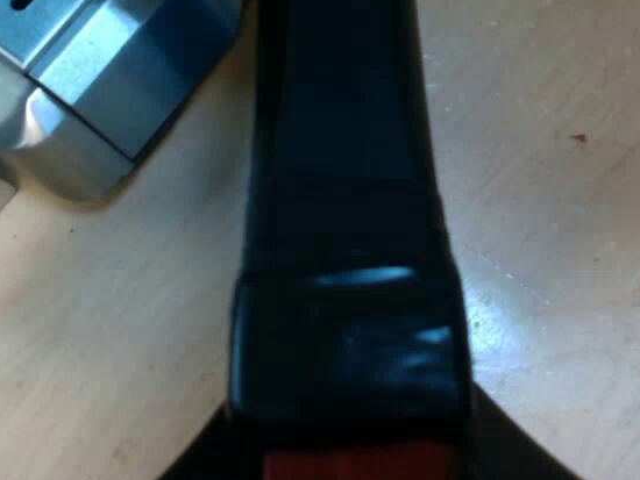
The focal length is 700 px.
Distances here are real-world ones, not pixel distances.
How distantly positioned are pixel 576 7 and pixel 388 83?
205mm

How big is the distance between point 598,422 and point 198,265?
142 millimetres

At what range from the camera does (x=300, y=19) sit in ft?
0.288

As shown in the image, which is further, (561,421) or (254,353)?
(561,421)

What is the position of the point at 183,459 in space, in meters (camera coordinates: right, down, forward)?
(-0.016, 0.027, 0.085)

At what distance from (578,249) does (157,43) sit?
153 millimetres

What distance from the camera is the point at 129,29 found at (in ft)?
0.671

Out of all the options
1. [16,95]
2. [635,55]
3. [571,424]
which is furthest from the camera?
[635,55]

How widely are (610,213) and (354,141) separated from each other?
0.617ft

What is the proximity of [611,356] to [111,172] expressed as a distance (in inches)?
6.85

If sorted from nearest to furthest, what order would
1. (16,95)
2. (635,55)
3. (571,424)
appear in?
(16,95) → (571,424) → (635,55)

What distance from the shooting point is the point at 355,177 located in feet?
0.263

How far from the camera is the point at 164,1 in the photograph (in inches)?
8.20

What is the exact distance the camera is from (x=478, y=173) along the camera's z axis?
248mm

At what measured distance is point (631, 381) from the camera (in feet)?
0.762

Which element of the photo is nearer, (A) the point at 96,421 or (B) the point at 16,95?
(B) the point at 16,95

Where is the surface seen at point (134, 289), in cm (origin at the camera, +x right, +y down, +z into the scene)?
(-6.3, 1.7, 24.2)

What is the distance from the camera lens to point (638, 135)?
0.817 feet

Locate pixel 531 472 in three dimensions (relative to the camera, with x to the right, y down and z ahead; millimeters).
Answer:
(24, 26, 79)

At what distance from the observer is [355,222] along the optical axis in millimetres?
78

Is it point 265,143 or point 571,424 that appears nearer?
point 265,143

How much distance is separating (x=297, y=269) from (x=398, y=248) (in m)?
0.011

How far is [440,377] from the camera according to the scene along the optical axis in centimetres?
7.5
